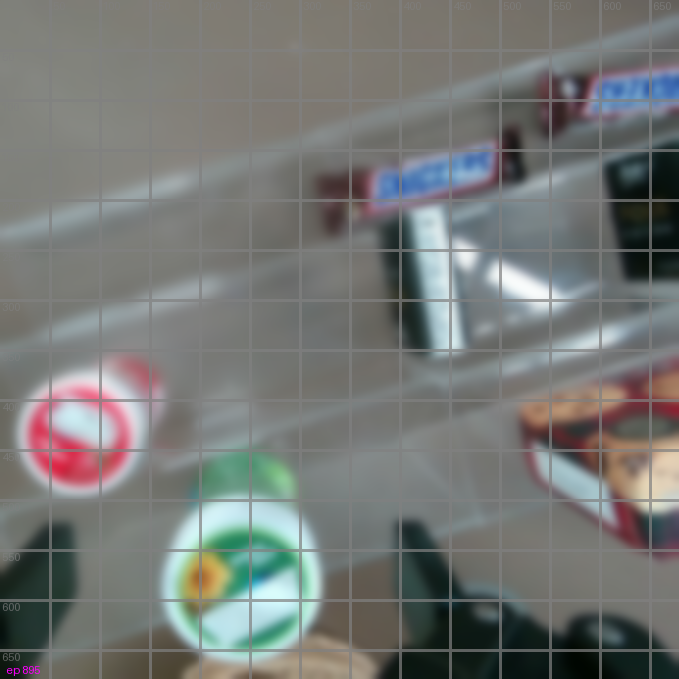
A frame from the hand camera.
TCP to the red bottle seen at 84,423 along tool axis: 3.3 inches.
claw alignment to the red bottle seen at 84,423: Left: 2.9 inches, up: 0.2 inches.
